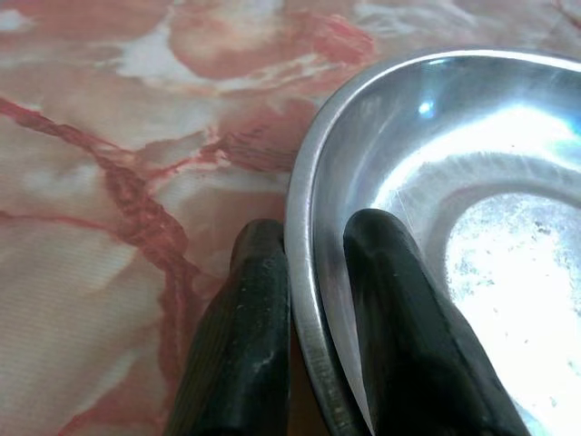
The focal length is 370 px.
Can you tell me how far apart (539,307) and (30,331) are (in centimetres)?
15.5

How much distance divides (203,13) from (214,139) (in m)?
0.09

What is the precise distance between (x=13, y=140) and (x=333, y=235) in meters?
0.12

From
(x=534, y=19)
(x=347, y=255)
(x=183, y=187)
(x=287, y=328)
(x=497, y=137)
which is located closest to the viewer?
(x=287, y=328)

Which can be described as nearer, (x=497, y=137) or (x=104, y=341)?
(x=104, y=341)

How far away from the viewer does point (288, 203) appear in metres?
0.10

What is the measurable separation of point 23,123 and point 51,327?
83mm

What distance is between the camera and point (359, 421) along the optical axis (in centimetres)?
6.4

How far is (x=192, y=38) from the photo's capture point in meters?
0.18

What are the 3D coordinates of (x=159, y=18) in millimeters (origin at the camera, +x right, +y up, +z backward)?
(-68, 101, -185)

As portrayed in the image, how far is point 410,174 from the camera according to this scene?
0.479 feet

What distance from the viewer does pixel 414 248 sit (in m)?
0.08

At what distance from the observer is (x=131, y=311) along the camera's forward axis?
0.10 meters

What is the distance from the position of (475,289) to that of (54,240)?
5.37 inches

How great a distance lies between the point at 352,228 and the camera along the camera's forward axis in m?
0.09

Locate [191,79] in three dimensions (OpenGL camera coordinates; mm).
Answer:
(-45, 61, -163)

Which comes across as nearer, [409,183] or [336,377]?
[336,377]

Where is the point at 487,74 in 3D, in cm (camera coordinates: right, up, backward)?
(8.0, 5.8, -14.9)

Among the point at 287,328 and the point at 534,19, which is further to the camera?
the point at 534,19

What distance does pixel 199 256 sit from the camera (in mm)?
116

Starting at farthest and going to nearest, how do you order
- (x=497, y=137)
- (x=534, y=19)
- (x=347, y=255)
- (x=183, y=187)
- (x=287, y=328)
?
1. (x=534, y=19)
2. (x=497, y=137)
3. (x=183, y=187)
4. (x=347, y=255)
5. (x=287, y=328)

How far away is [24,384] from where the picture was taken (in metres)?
0.09

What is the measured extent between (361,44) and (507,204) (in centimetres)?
11.3
